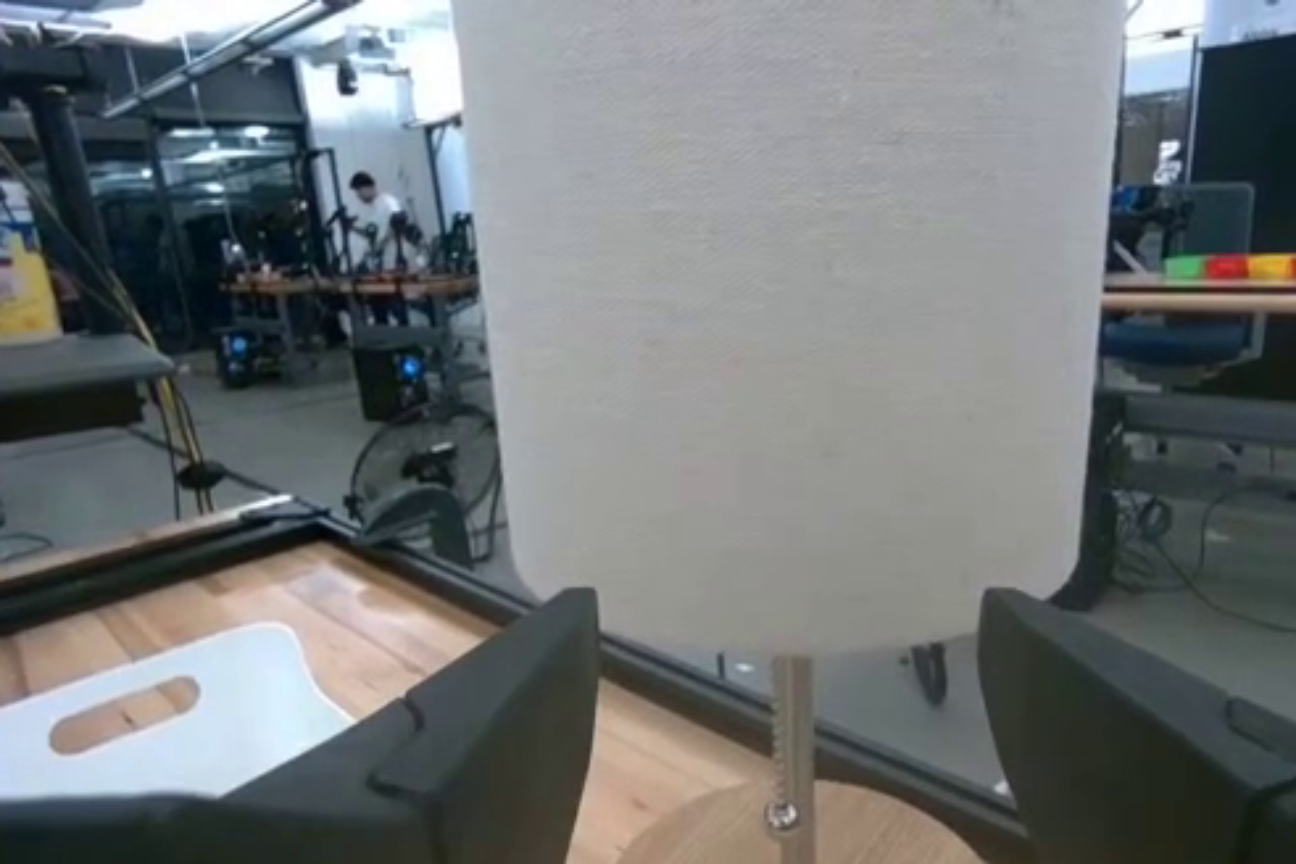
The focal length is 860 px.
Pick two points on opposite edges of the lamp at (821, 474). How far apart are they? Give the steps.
Real size: about 13.4 cm
Endpoints: (507, 474), (1081, 474)
Apparent size = 1081 - 507 = 574 px
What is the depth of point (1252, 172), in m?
2.677
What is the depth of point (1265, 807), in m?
0.060
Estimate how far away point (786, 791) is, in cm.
26.3
